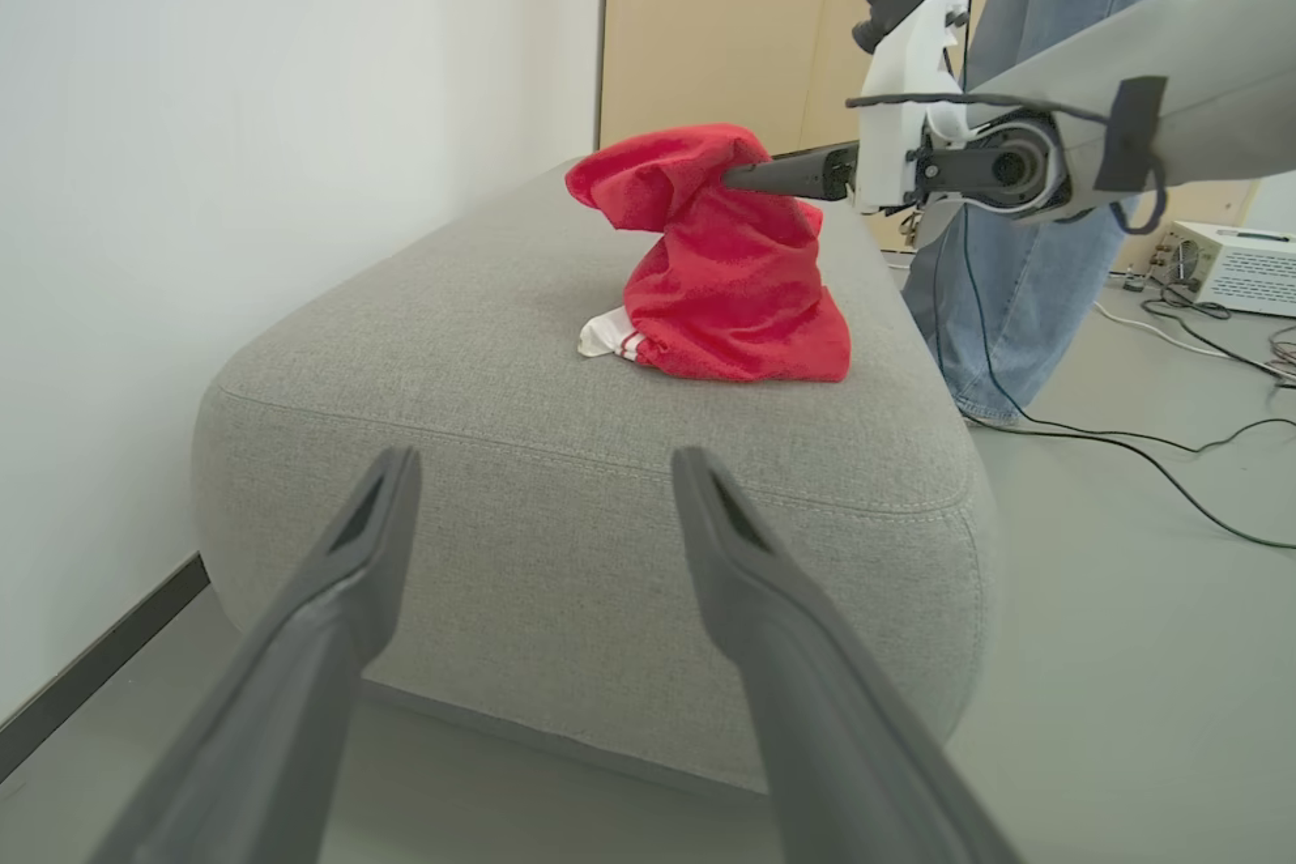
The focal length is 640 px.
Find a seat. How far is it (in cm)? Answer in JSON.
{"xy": [507, 316], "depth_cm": 49.3}
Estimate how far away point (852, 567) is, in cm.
35.4
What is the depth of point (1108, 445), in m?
1.063
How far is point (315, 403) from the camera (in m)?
0.448
